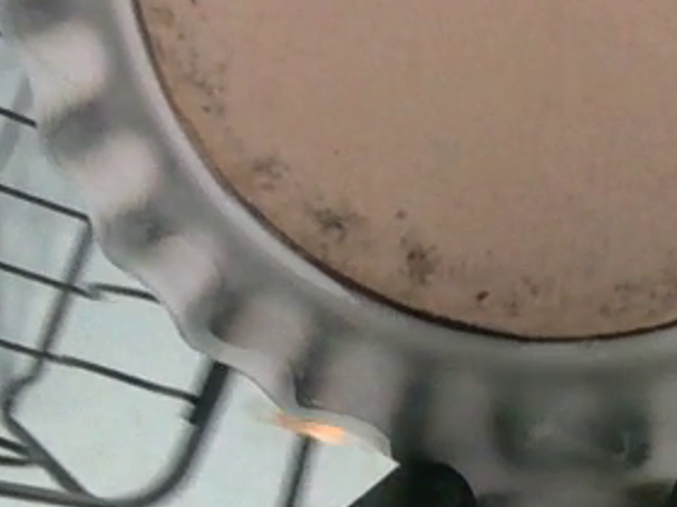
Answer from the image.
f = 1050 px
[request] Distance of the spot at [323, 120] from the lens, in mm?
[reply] Roughly 97 mm
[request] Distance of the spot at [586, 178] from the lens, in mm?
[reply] Roughly 93 mm
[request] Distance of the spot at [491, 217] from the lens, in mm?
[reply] Roughly 95 mm
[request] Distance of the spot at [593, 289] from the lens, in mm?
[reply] Roughly 94 mm
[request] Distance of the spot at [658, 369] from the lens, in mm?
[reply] Roughly 94 mm
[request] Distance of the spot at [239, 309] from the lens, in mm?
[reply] Roughly 101 mm
